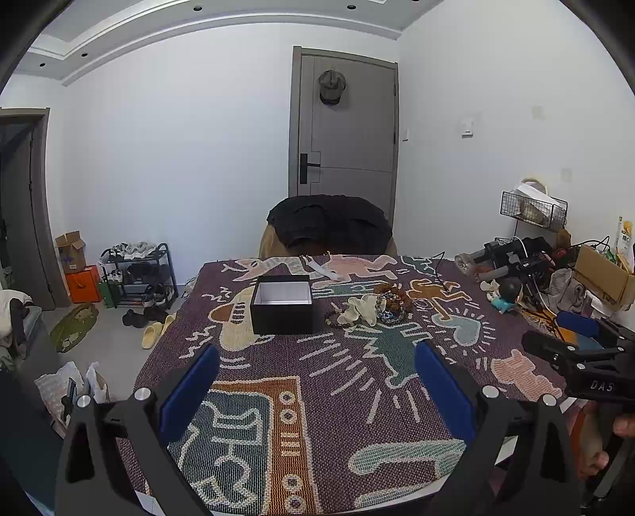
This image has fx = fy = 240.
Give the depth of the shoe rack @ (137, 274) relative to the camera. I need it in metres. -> 1.60 metres.
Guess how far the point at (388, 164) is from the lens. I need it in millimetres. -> 1847 millimetres.
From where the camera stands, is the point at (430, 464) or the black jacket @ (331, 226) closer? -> The point at (430, 464).
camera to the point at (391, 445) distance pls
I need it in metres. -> 0.22 metres.
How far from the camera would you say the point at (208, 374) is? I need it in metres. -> 0.10 metres.
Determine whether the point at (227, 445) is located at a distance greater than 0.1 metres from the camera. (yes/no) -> Yes.
